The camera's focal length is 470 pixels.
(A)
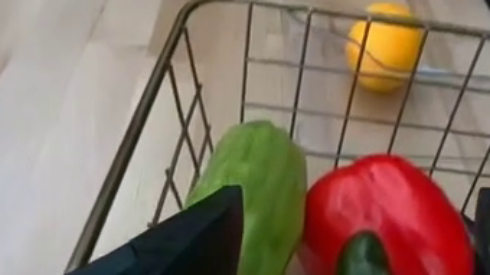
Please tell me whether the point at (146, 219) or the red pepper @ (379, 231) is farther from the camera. The point at (146, 219) is further away.
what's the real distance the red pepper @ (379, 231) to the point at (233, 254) That's roughly 11.3 centimeters.
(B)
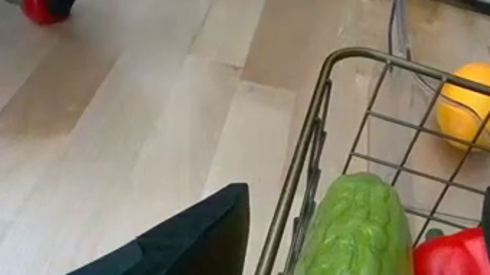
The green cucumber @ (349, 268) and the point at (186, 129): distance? About 18.5 centimeters, straight-line.
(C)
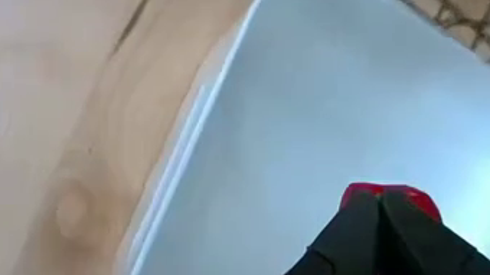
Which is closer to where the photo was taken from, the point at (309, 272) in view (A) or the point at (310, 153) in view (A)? The point at (309, 272) in view (A) sits closer.
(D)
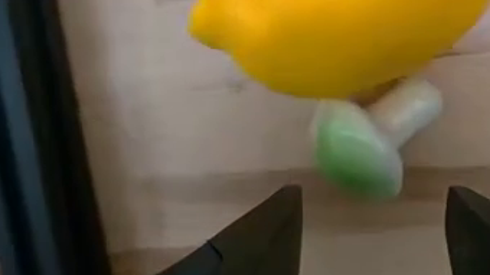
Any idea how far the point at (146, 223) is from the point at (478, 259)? Somewhere around 9.6 centimeters.
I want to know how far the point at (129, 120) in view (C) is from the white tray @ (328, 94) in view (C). Looks like 8.4 centimeters.
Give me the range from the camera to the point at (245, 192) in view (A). It's about 17.7 centimeters away.
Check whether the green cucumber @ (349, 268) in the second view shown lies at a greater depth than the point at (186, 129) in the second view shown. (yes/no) No.
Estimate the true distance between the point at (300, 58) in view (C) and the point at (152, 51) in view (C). They're about 5.9 centimeters apart.
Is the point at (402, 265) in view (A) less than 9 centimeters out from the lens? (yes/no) No.
